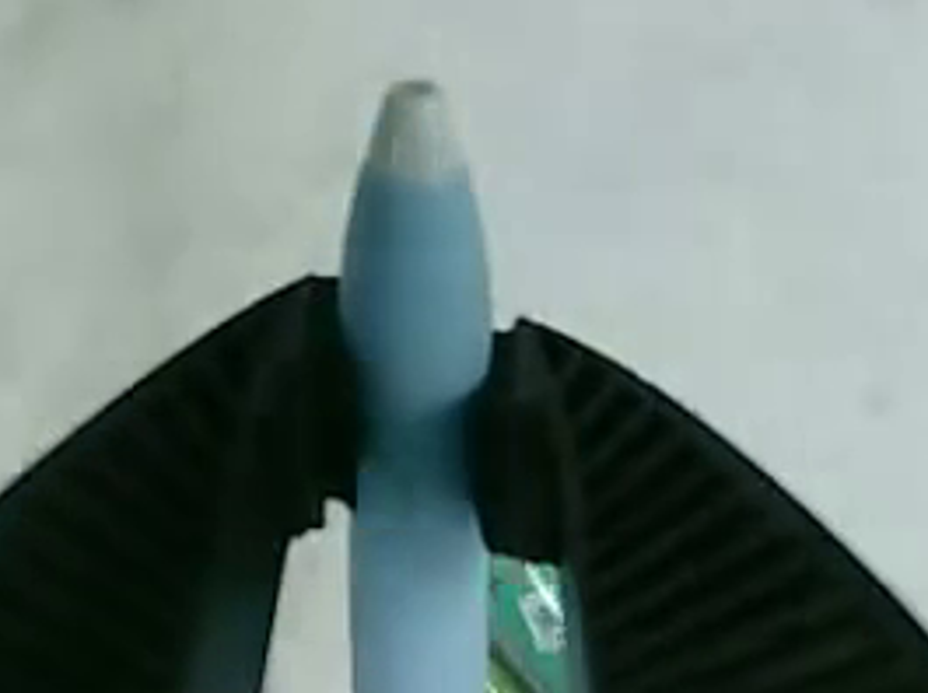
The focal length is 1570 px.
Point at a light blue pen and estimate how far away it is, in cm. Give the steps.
Location: (407, 246)
Opposite edges: (351, 528), (478, 528)
Span in the image = 478 − 351 = 127 px
Actual span ≈ 1.1 cm
Depth = focal length × actual span ÷ span in the image = 1570 × 1.1 ÷ 127 = 13.6 cm
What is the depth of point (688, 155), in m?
0.254
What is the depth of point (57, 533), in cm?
10.4
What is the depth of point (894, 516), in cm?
26.9
